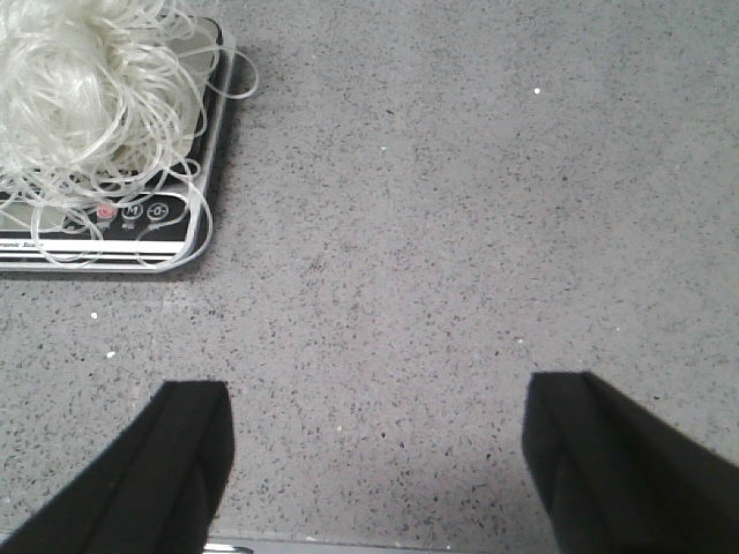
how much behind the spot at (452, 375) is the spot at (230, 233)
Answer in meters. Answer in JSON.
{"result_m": 0.048}
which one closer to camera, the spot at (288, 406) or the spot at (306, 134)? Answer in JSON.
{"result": "spot at (288, 406)"}
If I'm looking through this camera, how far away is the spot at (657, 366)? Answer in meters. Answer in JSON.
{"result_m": 0.301}
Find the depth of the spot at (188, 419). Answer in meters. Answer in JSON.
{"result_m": 0.092}
